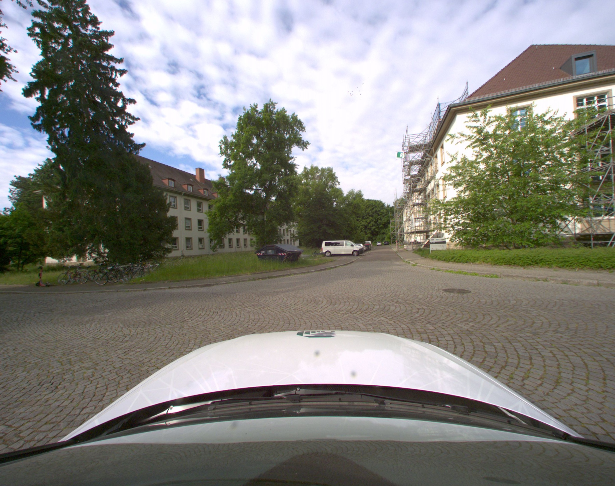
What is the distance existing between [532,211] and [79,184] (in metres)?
30.8

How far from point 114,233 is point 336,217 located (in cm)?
3291

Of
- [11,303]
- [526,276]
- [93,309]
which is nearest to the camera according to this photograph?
[93,309]

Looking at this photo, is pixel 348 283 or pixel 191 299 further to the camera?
pixel 348 283

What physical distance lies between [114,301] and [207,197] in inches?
1746

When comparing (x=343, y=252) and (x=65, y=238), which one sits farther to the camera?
(x=343, y=252)

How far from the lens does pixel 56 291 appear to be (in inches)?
494

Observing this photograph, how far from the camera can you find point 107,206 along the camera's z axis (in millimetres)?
21163

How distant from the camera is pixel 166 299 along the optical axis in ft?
25.0

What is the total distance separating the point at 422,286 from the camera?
24.1ft

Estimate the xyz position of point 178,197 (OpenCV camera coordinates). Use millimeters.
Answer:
(-22237, -7749, 40780)

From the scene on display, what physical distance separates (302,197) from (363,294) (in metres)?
42.3

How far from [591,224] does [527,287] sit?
1304 centimetres

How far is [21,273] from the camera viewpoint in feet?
67.8

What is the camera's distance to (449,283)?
7797 mm

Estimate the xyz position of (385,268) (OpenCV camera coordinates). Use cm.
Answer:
(435, 142, 1283)

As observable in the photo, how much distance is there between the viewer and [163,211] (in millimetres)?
25261

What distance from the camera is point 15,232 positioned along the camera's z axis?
2200 centimetres

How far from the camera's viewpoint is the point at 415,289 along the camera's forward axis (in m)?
6.91

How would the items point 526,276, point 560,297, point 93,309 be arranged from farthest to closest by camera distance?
1. point 526,276
2. point 93,309
3. point 560,297

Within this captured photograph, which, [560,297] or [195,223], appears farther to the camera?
[195,223]

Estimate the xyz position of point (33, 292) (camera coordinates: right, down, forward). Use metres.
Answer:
(-14.38, 2.56, 12.59)

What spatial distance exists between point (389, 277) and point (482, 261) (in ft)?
20.0
